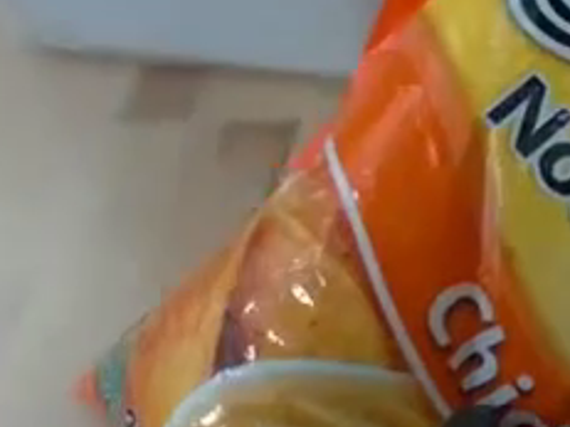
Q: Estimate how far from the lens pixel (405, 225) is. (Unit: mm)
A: 98
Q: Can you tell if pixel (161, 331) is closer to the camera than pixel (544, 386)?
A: no
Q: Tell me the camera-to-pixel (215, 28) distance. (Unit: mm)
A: 185
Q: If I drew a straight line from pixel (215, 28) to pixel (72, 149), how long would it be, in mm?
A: 41
